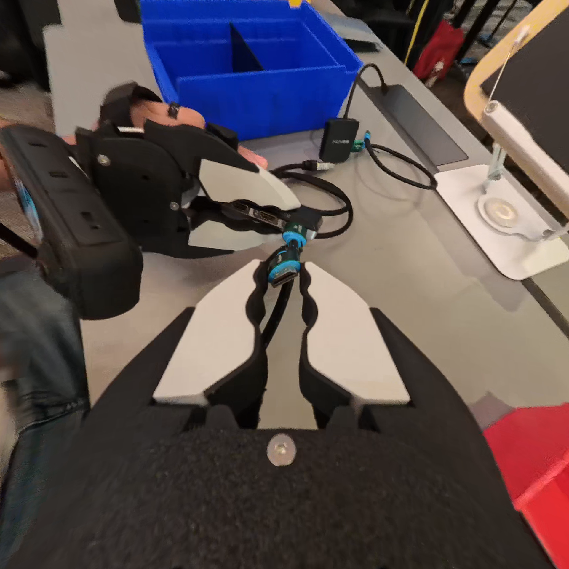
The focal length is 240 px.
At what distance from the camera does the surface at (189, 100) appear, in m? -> 0.313 metres.
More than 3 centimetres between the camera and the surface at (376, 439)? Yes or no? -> Yes.
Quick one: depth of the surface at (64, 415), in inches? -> 11.5 inches.
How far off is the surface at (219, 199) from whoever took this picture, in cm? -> 17.4 centimetres.
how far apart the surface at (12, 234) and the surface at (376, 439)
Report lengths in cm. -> 87.8 centimetres.
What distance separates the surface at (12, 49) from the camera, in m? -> 0.756 metres.
